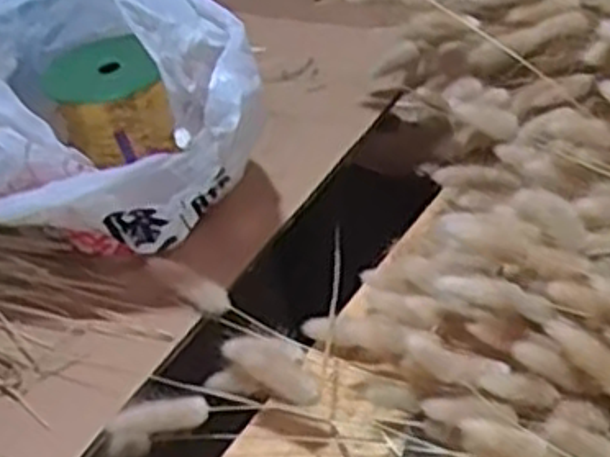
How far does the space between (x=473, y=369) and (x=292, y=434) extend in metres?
0.118

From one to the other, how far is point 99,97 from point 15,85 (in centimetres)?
5.8

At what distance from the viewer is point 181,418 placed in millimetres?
525

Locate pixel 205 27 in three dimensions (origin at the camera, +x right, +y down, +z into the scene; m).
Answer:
(-0.062, -0.126, 0.614)

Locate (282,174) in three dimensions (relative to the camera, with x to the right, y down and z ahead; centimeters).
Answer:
(-1.6, -4.1, 73.8)

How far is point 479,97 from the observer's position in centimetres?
70.7

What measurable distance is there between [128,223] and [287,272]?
27.1 cm

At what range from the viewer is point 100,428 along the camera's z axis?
55.4 centimetres

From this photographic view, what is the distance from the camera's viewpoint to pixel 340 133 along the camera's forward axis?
2.546 ft

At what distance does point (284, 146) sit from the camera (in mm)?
769

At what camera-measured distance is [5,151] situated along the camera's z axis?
587 millimetres

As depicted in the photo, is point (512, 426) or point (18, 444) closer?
point (512, 426)

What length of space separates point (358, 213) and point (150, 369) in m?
0.338

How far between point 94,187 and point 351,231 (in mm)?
352

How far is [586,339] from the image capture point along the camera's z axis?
0.489 metres

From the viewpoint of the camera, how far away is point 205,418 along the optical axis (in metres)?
0.531

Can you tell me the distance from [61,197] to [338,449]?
216mm

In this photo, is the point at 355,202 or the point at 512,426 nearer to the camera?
the point at 512,426

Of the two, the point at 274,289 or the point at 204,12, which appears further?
the point at 274,289

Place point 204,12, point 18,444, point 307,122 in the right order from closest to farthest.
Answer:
1. point 18,444
2. point 204,12
3. point 307,122

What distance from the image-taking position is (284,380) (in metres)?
0.536

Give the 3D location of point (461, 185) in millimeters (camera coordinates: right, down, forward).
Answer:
(108, -30, 675)

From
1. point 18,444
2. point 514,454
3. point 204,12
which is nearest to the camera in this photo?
point 514,454
